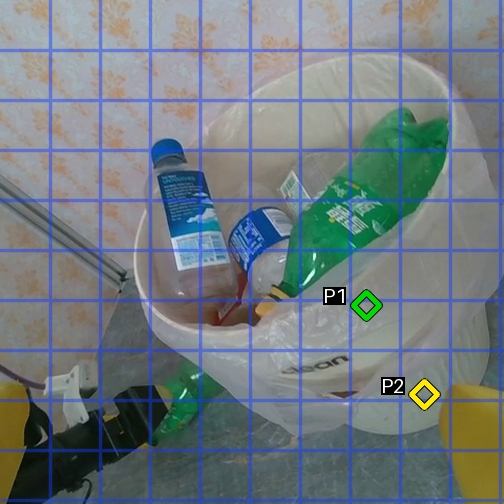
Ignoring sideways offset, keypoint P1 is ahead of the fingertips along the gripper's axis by 9 cm.
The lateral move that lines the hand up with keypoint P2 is 16 cm to the right.
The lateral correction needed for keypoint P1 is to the right.
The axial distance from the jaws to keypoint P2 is 19 cm.
